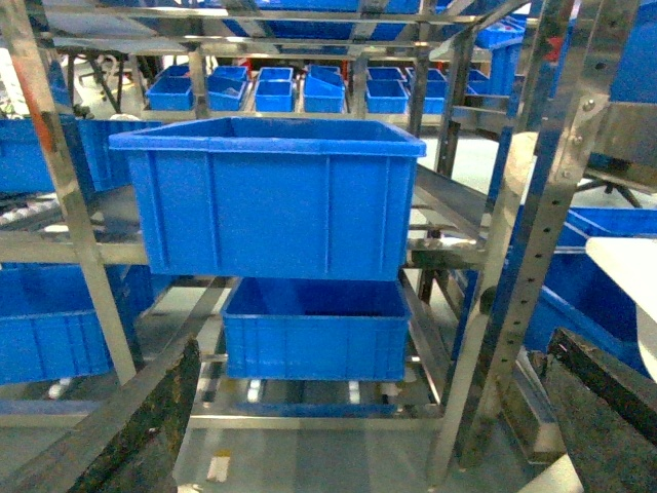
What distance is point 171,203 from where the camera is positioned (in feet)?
1.574

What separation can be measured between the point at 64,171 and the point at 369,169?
0.418 meters

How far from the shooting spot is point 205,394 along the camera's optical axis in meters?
1.217

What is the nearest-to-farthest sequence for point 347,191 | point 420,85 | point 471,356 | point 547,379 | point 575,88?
point 547,379, point 347,191, point 575,88, point 471,356, point 420,85

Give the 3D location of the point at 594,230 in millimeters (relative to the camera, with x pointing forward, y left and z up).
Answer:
(1341, -826, 85)

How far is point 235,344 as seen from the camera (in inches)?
36.70

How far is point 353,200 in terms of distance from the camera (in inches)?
18.85

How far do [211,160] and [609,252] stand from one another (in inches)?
20.59

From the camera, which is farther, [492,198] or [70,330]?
[70,330]

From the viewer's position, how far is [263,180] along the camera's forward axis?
0.465 metres

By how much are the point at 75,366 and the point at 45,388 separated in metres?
0.384

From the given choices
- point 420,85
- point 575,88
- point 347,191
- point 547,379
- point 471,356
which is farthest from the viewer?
point 420,85

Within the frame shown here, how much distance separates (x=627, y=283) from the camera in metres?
0.504

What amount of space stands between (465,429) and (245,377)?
1.735ft

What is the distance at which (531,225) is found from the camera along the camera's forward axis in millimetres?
692

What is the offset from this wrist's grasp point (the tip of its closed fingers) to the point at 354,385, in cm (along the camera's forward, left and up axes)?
(86.2, -2.6, -27.6)

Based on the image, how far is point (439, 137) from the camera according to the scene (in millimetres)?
1216

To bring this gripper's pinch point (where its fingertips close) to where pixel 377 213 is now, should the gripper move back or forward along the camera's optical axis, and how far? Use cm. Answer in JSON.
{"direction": "forward", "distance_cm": 38.6}

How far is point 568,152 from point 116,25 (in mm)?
868

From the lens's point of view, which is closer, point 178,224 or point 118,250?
point 178,224

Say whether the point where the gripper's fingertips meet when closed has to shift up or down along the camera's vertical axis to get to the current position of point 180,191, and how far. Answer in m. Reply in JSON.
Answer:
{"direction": "up", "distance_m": 0.097}

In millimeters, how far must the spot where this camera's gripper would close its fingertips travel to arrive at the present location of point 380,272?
418

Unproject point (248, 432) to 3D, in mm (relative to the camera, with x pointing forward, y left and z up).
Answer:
(1146, 250, -488)

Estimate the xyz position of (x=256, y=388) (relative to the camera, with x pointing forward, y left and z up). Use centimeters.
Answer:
(94.7, 19.0, -30.1)

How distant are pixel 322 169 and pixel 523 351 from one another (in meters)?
0.752

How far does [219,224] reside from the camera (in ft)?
1.615
